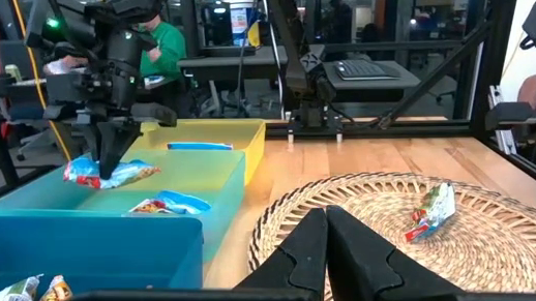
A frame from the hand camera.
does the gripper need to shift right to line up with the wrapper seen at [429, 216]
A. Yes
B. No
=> A
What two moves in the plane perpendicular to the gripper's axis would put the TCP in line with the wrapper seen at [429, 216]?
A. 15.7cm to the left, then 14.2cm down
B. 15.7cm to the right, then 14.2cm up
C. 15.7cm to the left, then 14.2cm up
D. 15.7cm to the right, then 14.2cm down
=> D
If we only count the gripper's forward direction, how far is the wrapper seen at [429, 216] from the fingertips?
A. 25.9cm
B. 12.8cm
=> A
